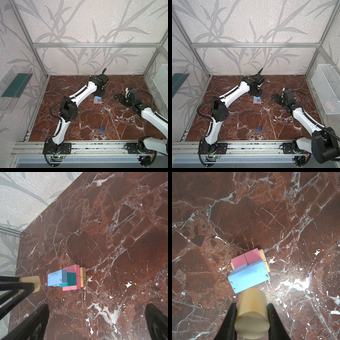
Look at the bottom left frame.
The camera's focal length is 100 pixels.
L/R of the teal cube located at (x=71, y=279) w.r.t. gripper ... Left
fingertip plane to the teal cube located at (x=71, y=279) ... 13.2 cm
